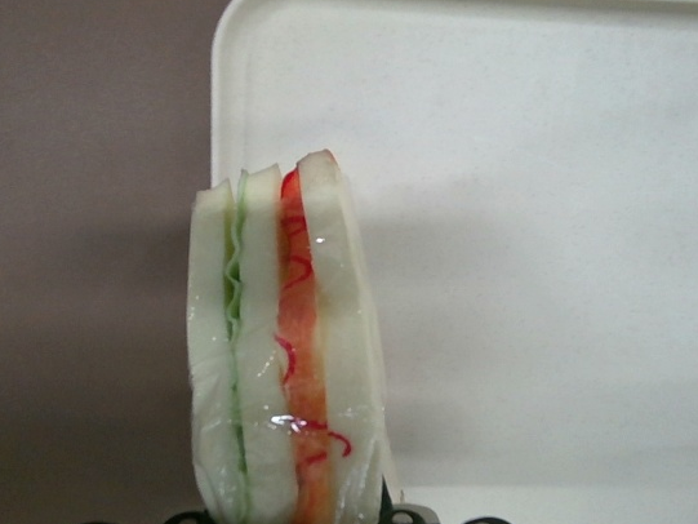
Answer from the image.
**Please determine how far apart the sandwich seen at x=289, y=378 and the spot at pixel x=423, y=25 are. Answer in a sentence.**
The Euclidean distance from the sandwich seen at x=289, y=378 to the spot at pixel x=423, y=25 measures 0.153 meters.

**At what distance from the camera does the spot at pixel x=662, y=26 appear? Answer in a sentence.**
The estimated depth of the spot at pixel x=662, y=26 from the camera is 0.192 meters.

**Judging by depth only, is the sandwich seen at x=289, y=378 nearer to the viewer than the spot at pixel x=657, y=402? Yes or no?**
yes

**Distance of the spot at pixel x=279, y=198 from the lens? Tell me briefly.**
The depth of the spot at pixel x=279, y=198 is 0.148 meters.

**How much is the distance from the spot at pixel x=667, y=267 to the spot at pixel x=662, y=26? Answer in a sentence.**
A string stretched from the spot at pixel x=667, y=267 to the spot at pixel x=662, y=26 would measure 0.097 meters.

**How far from the spot at pixel x=392, y=115 is the spot at pixel x=519, y=241? Answer in a sentence.**
The estimated distance from the spot at pixel x=392, y=115 to the spot at pixel x=519, y=241 is 0.076 meters.

**Estimate how far from the lens the spot at pixel x=667, y=267 is. Answer in a sentence.**
Seen from the camera, the spot at pixel x=667, y=267 lies at a depth of 0.208 meters.

**What's the depth to the spot at pixel x=392, y=115? Answer in a sentence.**
Along the camera's viewing axis, the spot at pixel x=392, y=115 is 0.210 meters out.

